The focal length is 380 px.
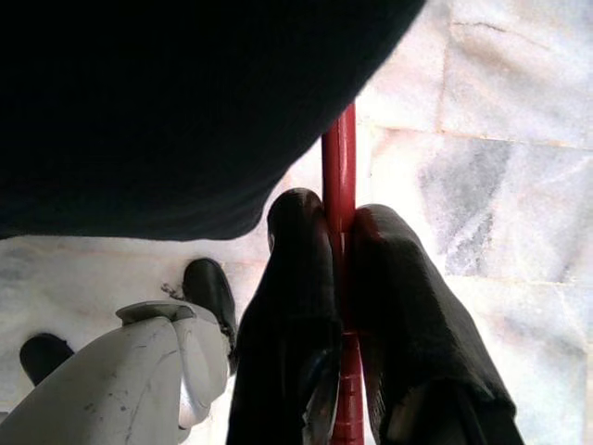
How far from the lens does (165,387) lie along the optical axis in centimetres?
22.8

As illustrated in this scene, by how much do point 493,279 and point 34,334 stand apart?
0.785 metres

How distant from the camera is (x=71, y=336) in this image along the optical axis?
1.993 ft

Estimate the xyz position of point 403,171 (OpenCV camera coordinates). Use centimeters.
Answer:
(18.6, -8.1, 66.3)

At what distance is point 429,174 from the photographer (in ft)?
2.188

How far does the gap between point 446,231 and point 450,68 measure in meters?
0.293

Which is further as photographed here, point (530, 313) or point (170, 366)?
point (530, 313)

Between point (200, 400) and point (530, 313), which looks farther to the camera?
point (530, 313)

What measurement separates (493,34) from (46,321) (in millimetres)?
918

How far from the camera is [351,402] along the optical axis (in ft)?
0.268

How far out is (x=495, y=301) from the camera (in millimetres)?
673

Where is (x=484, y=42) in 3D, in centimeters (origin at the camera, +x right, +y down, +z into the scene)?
(33.8, -31.8, 68.1)

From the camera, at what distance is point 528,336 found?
67.7 centimetres

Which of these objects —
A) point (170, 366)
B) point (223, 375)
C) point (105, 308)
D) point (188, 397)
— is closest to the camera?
point (170, 366)

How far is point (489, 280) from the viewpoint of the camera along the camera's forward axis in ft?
2.207

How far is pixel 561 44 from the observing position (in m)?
0.697

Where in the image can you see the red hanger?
(340, 172)

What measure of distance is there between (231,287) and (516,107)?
1.992 ft
